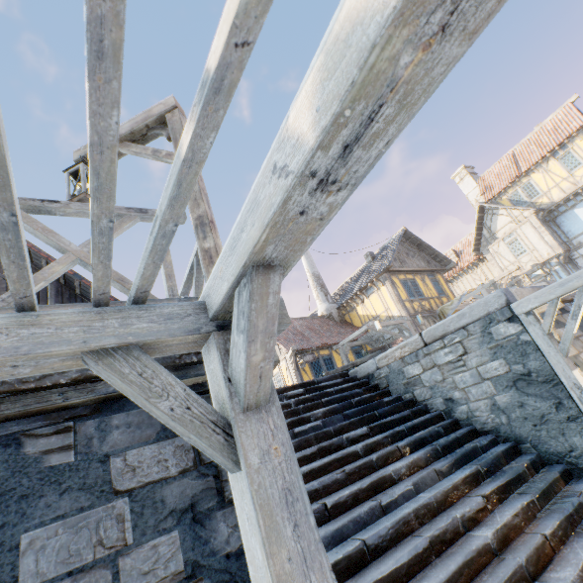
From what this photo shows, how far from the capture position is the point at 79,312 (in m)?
1.41

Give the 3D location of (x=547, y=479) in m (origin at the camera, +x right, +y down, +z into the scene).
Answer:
(3.37, 2.48, 4.19)

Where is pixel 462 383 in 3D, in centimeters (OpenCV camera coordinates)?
(306, 165, 570)

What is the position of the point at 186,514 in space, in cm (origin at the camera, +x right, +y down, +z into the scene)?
(-62, 131, 183)

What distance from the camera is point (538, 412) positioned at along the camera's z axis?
476 centimetres

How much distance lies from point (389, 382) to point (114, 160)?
716 centimetres

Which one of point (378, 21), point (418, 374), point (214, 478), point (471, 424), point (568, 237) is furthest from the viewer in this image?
point (568, 237)

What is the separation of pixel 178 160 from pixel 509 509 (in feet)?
16.3

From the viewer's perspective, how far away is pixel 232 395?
152 cm

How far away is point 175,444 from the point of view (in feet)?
6.73

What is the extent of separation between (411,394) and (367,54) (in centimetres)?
688

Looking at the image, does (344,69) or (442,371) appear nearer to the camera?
(344,69)

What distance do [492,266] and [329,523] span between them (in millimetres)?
25714

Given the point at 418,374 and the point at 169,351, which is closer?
the point at 169,351

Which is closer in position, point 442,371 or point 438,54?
point 438,54

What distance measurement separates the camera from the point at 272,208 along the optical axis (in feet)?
3.57

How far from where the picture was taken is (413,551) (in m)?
3.11

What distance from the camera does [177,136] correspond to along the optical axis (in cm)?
366

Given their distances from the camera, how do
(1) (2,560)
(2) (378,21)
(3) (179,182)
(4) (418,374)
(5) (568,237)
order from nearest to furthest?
(2) (378,21), (3) (179,182), (1) (2,560), (4) (418,374), (5) (568,237)

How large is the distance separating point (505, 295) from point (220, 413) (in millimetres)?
5134

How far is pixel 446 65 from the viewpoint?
0.80m

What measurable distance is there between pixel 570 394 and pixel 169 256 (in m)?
5.55

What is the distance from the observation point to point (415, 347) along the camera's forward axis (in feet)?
21.1
